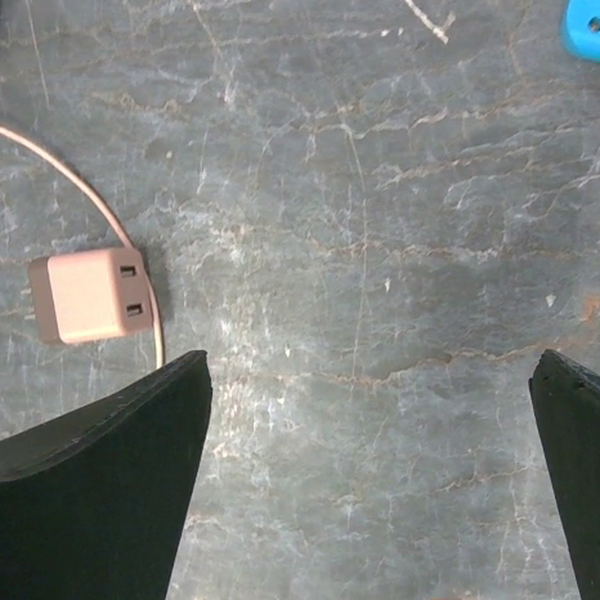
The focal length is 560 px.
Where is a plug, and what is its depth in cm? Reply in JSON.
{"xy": [89, 285], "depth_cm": 24.7}
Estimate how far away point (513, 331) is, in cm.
25.0
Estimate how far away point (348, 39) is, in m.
0.248
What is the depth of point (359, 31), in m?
0.247
